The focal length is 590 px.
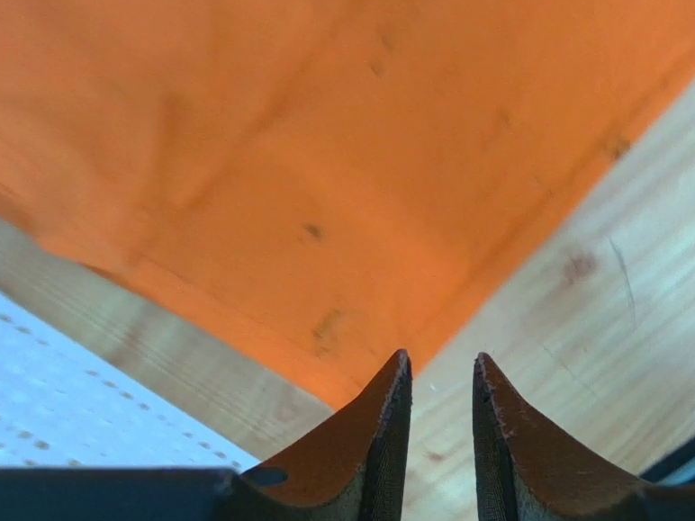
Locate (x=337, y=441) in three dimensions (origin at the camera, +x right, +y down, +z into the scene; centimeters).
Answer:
(-0.1, 2.8, 8.9)

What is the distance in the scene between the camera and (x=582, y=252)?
0.247 meters

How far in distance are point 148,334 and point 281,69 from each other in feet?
0.488

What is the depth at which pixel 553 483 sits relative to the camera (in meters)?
0.067

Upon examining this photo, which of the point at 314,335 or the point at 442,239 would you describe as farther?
the point at 314,335

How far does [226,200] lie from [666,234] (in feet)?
0.633

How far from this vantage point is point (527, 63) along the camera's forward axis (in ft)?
0.727

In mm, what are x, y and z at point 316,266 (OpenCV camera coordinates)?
(-13, 3, 275)

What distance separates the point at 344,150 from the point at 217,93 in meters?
0.055

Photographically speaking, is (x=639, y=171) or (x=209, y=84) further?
(x=209, y=84)

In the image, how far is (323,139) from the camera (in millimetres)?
250

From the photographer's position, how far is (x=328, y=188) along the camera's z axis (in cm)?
25.8

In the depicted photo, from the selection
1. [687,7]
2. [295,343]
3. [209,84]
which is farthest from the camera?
[295,343]

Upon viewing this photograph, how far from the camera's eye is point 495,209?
0.247m

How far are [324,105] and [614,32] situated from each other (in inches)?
4.57

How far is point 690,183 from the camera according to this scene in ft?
0.741

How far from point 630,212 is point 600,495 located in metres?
0.204

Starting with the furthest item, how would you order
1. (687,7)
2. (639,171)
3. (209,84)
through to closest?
(209,84) → (639,171) → (687,7)

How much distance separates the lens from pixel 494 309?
266mm

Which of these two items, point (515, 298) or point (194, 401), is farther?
point (194, 401)

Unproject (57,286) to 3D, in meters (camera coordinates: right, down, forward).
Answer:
(-0.137, 0.013, 0.306)

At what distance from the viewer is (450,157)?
0.242m

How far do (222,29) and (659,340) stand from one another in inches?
9.16
